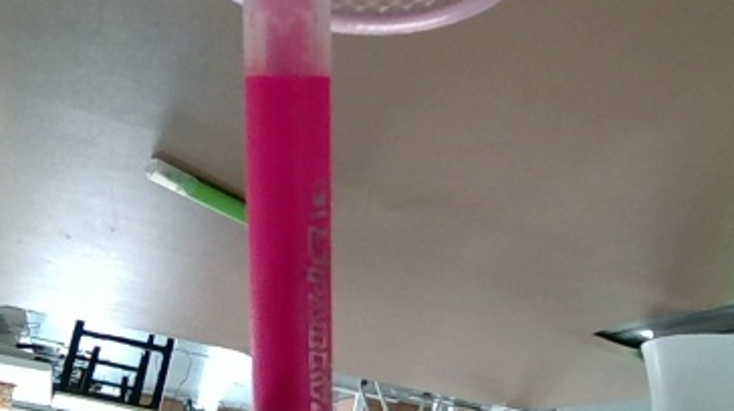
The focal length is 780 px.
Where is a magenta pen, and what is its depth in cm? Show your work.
Position in the image: (283, 254)
Edge pixels: (246, 218), (331, 218)
Size in the image = 331 - 246 = 85 px
Physical size ≈ 1.5 cm
Depth = focal length * physical size / size in the image = 780 * 1.5 / 85 = 13.8 cm
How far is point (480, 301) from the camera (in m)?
0.752
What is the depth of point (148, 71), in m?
0.431
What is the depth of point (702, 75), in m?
0.348
